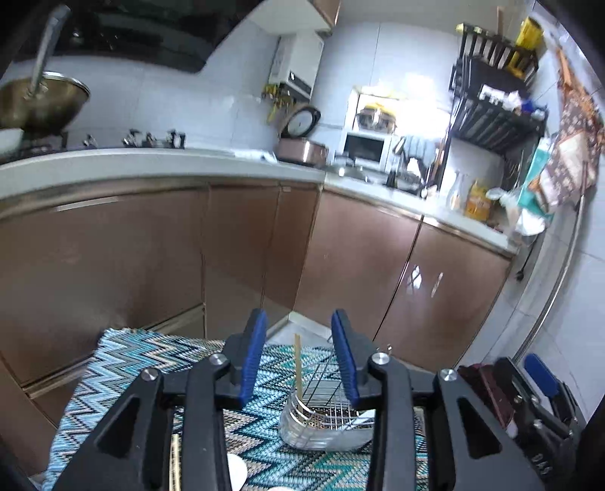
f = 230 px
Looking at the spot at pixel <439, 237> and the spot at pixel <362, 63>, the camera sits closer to the spot at pixel <439, 237>.
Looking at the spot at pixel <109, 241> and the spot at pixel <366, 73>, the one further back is the spot at pixel <366, 73>.
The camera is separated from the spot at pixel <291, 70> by 105.6 cm.
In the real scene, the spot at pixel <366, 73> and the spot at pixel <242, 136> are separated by 99.6 cm, point to point.
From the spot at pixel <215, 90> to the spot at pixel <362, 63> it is 106.5 cm.
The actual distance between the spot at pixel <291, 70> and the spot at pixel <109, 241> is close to 133.5 cm.
